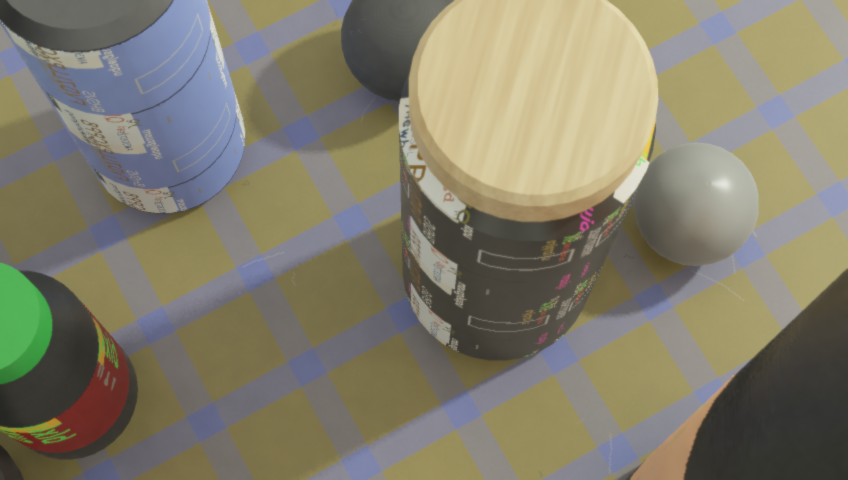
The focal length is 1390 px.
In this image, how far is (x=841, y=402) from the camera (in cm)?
20.3

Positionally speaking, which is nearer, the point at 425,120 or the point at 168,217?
the point at 425,120

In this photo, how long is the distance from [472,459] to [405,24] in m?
0.141

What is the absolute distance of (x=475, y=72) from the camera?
31.7cm

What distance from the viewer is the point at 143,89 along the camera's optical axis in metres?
0.373

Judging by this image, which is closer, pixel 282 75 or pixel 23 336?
pixel 23 336

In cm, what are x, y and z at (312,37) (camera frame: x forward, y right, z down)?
(48.9, -3.9, -7.1)

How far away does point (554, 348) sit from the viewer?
456 mm

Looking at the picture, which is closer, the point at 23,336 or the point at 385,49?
the point at 23,336

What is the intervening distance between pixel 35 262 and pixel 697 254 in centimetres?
21.7

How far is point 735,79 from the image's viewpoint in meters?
0.485

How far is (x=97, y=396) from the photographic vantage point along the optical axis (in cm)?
40.3

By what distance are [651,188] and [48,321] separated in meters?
0.190

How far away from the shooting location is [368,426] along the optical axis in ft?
1.468

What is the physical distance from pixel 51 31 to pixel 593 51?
0.133 meters

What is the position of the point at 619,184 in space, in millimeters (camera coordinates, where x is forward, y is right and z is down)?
(320, 45, -13)

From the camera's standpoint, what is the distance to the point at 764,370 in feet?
0.777
